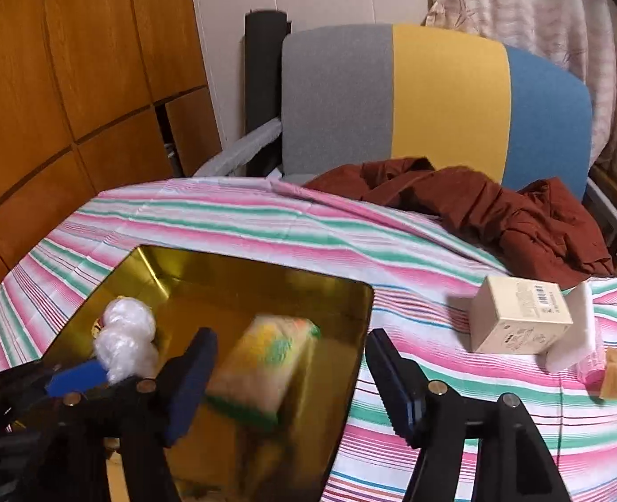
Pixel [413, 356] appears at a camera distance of 20.5 cm.
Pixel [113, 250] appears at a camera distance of 37.7 cm.
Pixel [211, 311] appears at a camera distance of 26.6 cm.
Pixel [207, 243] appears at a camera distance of 36.1 cm.
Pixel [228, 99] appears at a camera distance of 117.7 cm.
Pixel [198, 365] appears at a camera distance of 8.9 cm.
